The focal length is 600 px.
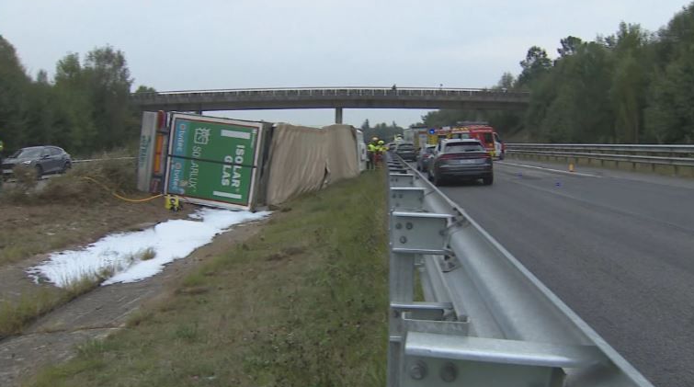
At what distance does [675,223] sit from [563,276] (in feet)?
16.3

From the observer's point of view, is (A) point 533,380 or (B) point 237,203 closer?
(A) point 533,380

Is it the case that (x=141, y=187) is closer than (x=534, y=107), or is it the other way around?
(x=141, y=187)

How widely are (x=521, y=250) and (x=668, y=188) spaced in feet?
36.0

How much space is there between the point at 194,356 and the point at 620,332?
146 inches

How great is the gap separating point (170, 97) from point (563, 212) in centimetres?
6101

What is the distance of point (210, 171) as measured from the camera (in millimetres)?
16846

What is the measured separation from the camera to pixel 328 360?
4.44m

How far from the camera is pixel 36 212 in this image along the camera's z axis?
43.8 feet

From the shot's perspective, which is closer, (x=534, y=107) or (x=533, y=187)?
(x=533, y=187)

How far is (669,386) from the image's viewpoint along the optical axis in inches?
161

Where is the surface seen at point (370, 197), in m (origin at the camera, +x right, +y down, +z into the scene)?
(0.60, 0.09, 15.15)

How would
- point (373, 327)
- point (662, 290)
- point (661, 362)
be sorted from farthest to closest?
point (662, 290)
point (373, 327)
point (661, 362)

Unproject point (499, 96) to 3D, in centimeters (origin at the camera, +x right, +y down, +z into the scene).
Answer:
(1872, -1184, 7411)

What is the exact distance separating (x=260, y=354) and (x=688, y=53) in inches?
1796

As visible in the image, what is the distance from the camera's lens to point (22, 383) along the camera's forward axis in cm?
501

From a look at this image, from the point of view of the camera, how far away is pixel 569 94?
6598 centimetres

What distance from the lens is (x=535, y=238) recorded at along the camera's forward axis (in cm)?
1014

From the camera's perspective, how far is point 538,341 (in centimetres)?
174

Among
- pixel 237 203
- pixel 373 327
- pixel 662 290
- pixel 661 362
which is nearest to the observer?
pixel 661 362

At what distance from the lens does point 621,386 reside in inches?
55.2

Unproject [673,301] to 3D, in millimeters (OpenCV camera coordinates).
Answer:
(3300, 1088, 6096)

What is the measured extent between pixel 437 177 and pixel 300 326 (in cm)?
1678
